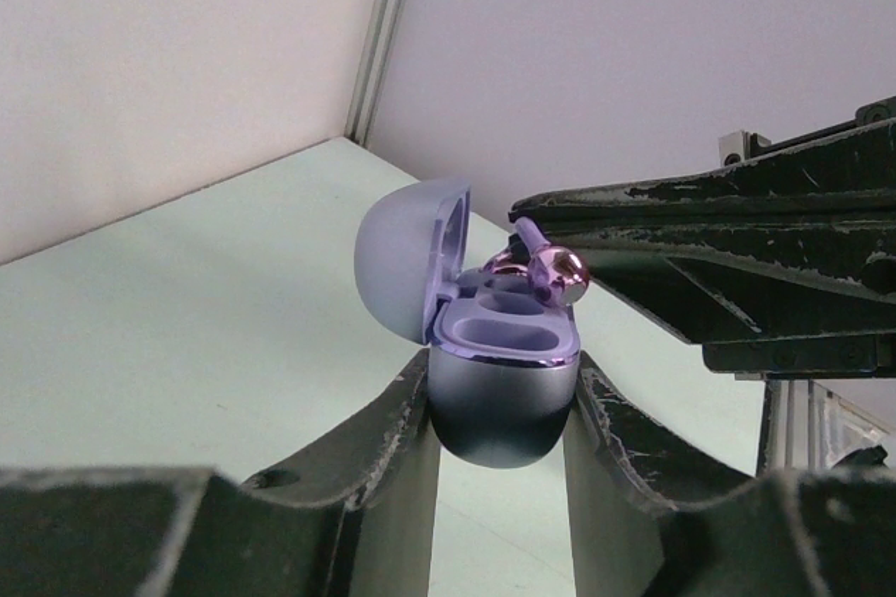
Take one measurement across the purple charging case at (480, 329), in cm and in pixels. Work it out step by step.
Real span ≈ 6.8 cm
Opposite edges: (402, 188), (548, 452)
Span in pixels = √((548 − 402)² + (452 − 188)²) = 302 px
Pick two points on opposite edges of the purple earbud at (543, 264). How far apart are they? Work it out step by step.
Real span ≈ 1.0 cm
Opposite edges: (528, 280), (561, 247)
Span in pixels = √((561 − 528)² + (280 − 247)²) = 47 px
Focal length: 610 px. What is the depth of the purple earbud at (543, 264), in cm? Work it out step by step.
Depth = focal length × real span / span in pixels = 610 × 1.0 / 47 = 13.0 cm
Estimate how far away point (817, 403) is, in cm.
82.4
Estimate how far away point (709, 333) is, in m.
0.175
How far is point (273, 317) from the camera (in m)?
0.596
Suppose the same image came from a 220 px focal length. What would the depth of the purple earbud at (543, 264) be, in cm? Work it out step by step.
Depth = focal length × real span / span in pixels = 220 × 1.0 / 47 = 4.7 cm
